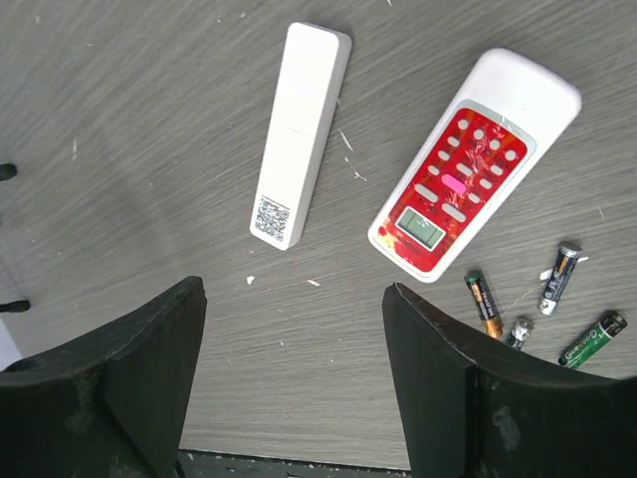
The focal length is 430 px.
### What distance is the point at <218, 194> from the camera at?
Around 35.7 centimeters.

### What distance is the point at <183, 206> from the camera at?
Around 38.3 centimeters.

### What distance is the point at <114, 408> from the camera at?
Around 7.6 centimeters.

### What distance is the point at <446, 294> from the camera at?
Around 28.6 centimeters.

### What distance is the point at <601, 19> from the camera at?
Around 20.2 centimeters.

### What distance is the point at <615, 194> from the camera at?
Around 22.2 centimeters.

